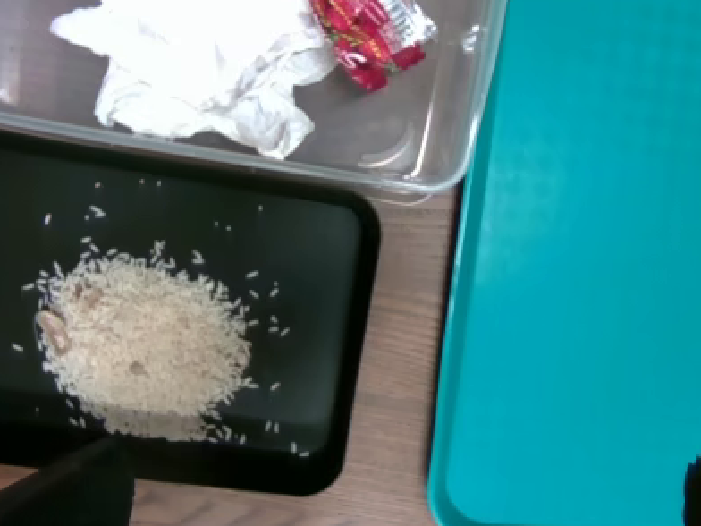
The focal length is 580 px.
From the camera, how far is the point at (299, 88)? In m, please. ~0.367 meters
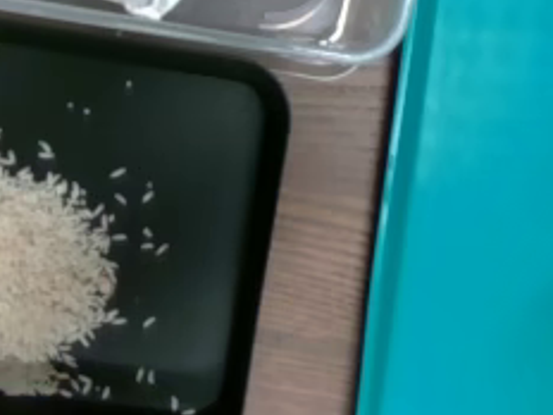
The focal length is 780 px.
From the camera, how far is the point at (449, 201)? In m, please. ~0.388 meters
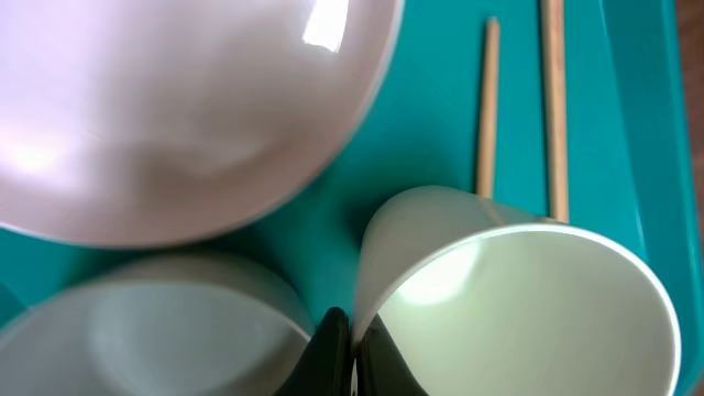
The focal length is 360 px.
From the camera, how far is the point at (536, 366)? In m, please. ~0.107 meters
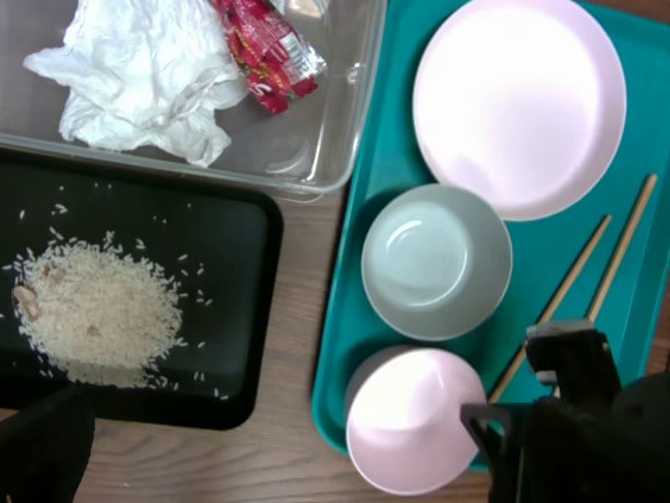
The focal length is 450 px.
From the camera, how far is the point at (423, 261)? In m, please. ~0.395 meters
